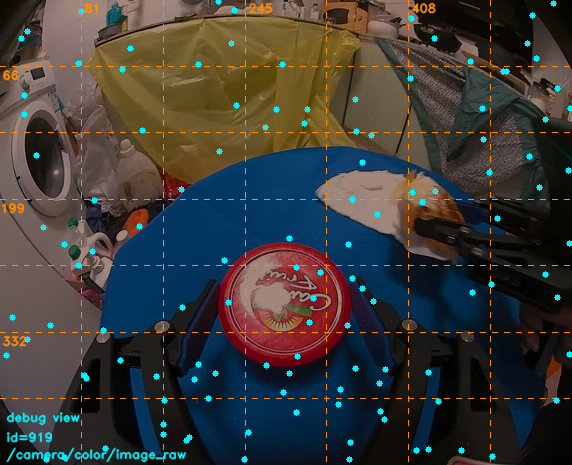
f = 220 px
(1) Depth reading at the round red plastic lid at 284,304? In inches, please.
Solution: 4.2 inches
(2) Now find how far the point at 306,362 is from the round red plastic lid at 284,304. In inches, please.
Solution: 1.3 inches
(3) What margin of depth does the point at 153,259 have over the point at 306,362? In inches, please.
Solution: 2.9 inches
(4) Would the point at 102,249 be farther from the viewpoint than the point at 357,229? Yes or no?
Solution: yes
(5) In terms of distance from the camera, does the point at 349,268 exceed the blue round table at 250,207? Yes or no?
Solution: no
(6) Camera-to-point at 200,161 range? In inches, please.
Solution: 33.0 inches
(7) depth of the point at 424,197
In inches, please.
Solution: 5.6 inches
